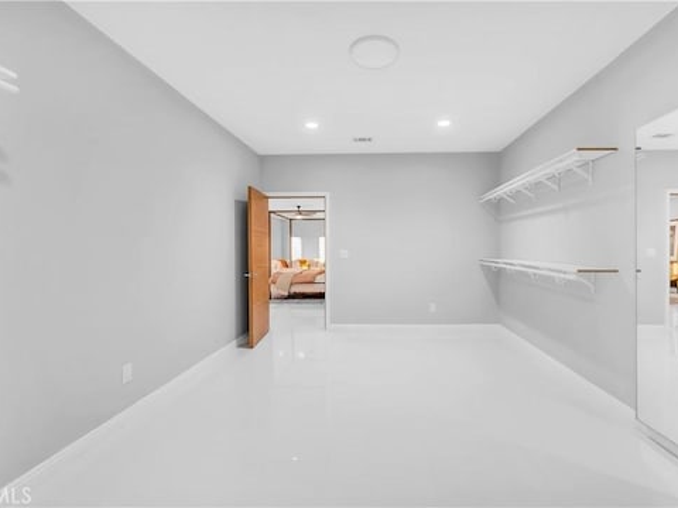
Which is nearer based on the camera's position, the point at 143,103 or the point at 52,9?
the point at 52,9

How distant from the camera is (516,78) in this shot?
274cm

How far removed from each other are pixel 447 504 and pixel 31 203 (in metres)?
2.38

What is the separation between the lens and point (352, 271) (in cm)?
524

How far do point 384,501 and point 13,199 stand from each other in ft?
7.08

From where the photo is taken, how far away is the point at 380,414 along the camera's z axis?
8.33 feet

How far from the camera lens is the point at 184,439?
91.2 inches

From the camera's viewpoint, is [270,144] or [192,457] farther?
[270,144]

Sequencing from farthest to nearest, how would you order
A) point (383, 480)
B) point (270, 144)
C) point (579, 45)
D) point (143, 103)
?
point (270, 144) > point (143, 103) > point (579, 45) > point (383, 480)

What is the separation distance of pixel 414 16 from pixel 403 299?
3.70 m

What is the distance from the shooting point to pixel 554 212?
338 cm

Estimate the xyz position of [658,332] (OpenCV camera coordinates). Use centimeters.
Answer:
(190, 47, 207)

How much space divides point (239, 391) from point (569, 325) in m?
2.85

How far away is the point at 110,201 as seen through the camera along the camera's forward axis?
2.45 m

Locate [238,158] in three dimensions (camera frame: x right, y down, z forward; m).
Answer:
(-1.17, -1.12, 4.54)

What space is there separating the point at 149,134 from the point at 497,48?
2482mm

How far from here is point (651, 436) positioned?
203cm

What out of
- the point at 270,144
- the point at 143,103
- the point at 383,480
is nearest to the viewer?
the point at 383,480

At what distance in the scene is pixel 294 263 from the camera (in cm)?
1132

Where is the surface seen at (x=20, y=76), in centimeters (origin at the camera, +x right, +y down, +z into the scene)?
(-147, -82, 188)

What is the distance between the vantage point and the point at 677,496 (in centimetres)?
157

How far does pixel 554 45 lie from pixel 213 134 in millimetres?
3080
